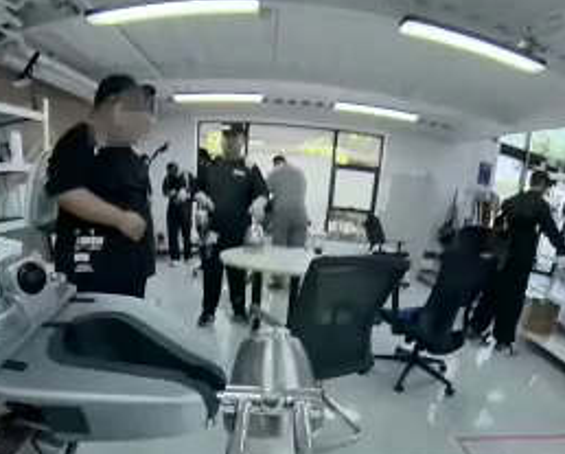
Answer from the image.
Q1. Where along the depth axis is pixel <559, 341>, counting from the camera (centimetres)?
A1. 286.2 centimetres

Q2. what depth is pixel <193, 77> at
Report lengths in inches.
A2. 185.1 inches

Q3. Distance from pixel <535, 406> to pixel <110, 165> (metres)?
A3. 3.056 metres

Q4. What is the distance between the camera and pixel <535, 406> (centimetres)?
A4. 193.0 centimetres

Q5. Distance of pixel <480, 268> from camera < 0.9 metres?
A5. no

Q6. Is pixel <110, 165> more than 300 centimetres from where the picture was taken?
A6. no

